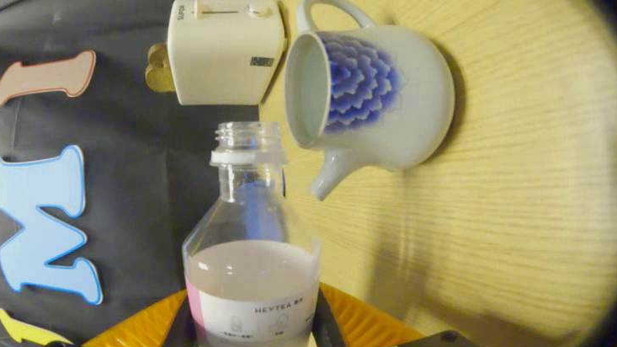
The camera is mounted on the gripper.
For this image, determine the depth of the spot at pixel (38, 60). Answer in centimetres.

about 35.1 cm

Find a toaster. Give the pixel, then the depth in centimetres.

(223, 50), 29.8 cm

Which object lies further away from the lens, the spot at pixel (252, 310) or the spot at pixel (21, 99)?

the spot at pixel (21, 99)

